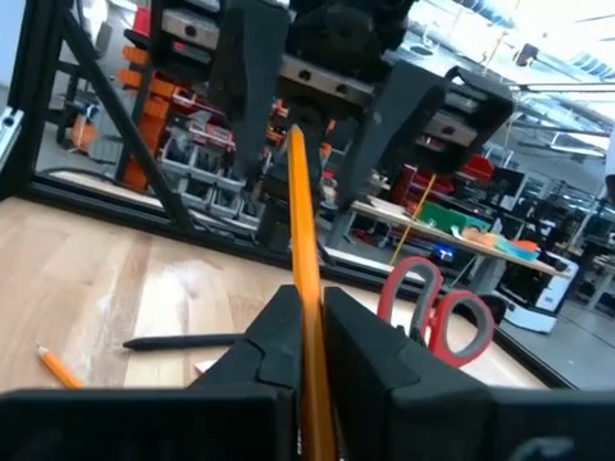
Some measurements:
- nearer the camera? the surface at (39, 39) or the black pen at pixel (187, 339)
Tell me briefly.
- Looks like the black pen at pixel (187, 339).
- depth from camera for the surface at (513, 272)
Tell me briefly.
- The surface at (513, 272) sits about 4069 millimeters away.
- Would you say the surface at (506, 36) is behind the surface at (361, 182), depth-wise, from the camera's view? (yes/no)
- Yes.
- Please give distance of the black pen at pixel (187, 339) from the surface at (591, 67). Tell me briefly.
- Best guess: 5494 millimeters.
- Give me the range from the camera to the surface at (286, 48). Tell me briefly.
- Roughly 208 millimeters.
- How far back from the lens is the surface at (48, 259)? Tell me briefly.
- Somewhere near 382 millimeters.
